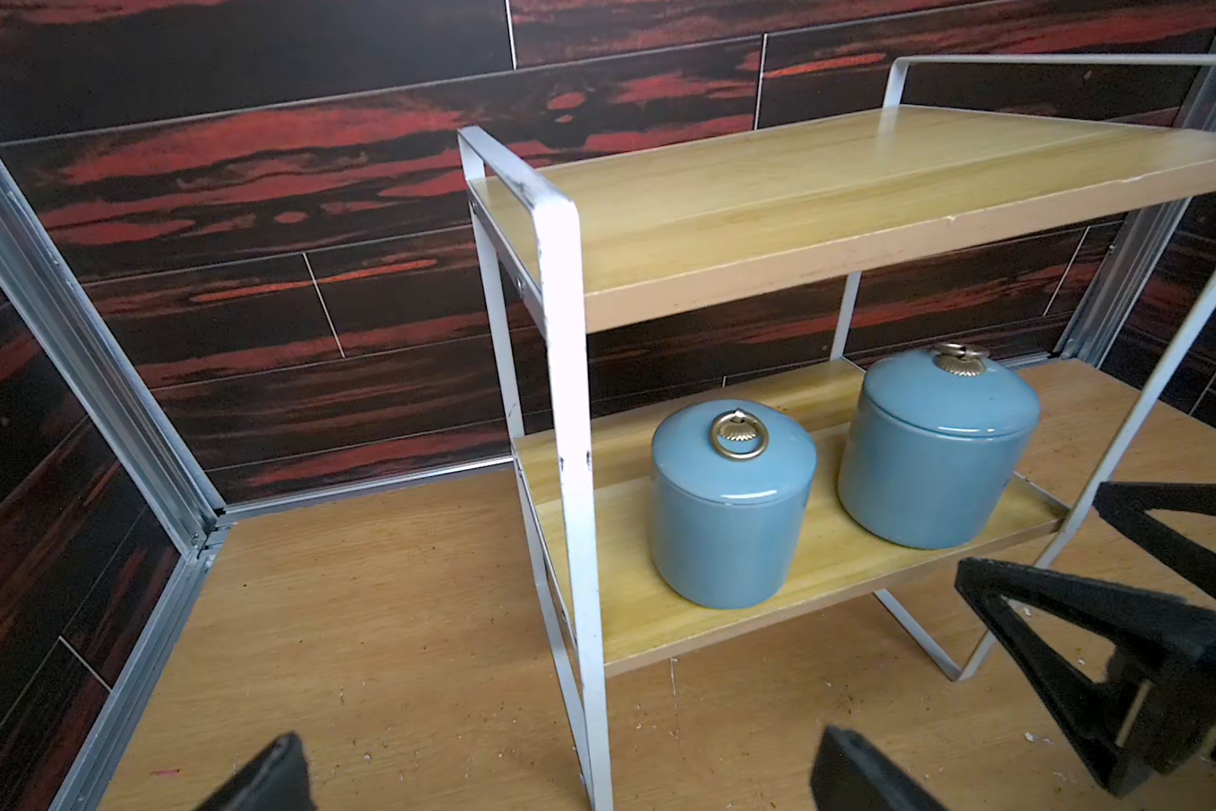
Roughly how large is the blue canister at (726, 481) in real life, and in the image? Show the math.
Physical size ≈ 9.7 cm
Endpoints: (698, 602), (746, 401)
Apparent size = √((746 − 698)² + (602 − 401)²) = 207 px
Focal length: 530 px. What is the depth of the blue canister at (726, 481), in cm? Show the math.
Distance from the camera = focal length × physical size ÷ apparent size = 530 × 9.7 ÷ 207 = 24.8 cm
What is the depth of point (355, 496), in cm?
65.1
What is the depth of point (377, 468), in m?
0.664
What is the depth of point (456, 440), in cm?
65.9
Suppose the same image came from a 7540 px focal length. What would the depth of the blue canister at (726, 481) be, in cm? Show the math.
Distance from the camera = focal length × physical size ÷ apparent size = 7540 × 9.7 ÷ 207 = 353.3 cm
